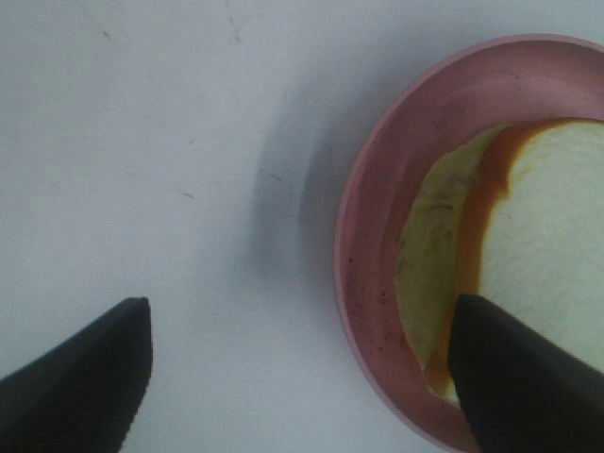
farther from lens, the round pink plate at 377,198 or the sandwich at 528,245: the round pink plate
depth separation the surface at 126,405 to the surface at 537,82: 146 millimetres
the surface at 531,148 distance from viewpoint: 210 millimetres
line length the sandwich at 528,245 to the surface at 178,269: 166 millimetres
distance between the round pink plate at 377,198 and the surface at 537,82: 103 millimetres
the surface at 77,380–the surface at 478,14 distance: 258 millimetres
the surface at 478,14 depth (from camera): 256 millimetres
